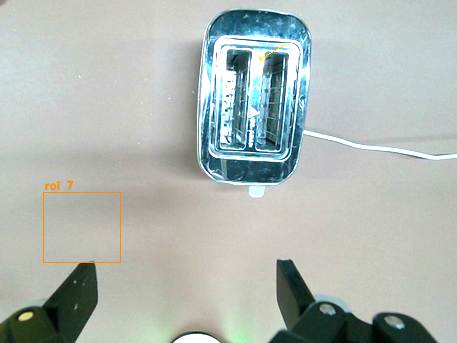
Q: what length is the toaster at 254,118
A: I make the toaster at 254,118 about 243 mm.
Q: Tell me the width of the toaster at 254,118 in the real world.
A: About 153 mm.
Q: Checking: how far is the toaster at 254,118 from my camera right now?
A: Somewhere near 434 mm.
